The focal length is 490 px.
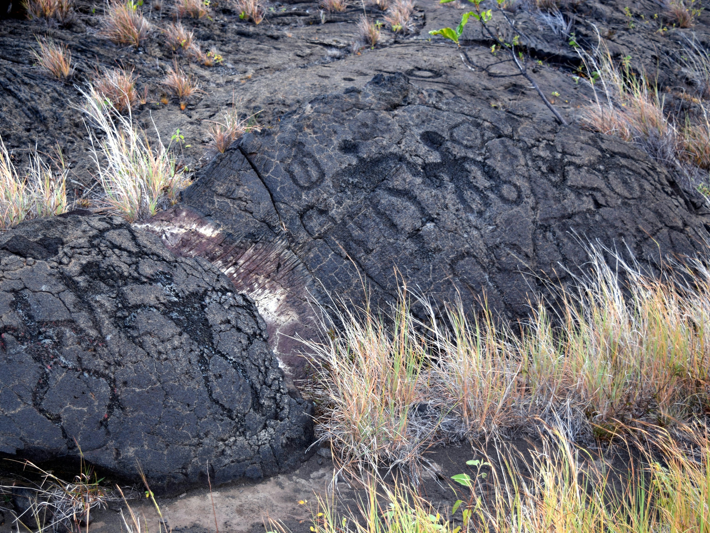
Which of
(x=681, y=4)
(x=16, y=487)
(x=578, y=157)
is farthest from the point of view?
(x=681, y=4)

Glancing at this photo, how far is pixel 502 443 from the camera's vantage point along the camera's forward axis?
2191 millimetres

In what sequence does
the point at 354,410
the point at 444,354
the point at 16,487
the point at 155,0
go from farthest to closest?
the point at 155,0, the point at 444,354, the point at 354,410, the point at 16,487

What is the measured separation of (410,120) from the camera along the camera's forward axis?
126 inches

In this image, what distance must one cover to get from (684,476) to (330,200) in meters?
2.03

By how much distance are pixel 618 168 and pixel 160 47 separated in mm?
4041

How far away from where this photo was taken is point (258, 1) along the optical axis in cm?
564

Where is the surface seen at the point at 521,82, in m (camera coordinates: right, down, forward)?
(1.49, -1.65, 4.49)

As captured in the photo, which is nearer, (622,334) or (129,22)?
(622,334)

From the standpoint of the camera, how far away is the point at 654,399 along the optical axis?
7.60 feet

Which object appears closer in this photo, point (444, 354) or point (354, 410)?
point (354, 410)

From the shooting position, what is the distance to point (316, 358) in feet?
8.15

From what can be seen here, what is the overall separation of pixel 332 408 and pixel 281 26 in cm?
472

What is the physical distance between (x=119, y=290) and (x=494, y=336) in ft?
5.88

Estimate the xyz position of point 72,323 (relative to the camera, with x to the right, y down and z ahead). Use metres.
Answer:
(-1.16, 0.23, 1.98)

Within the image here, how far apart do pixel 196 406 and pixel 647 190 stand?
10.2 ft

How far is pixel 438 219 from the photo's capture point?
289 centimetres

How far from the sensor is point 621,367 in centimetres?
234

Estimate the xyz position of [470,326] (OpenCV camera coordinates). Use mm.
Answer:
(631, 332, 2731)

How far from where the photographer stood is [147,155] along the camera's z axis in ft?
9.81

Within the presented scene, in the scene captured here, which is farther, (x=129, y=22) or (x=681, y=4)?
(x=681, y=4)

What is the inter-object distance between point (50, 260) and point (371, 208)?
1.65 m

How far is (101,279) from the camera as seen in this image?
217 cm
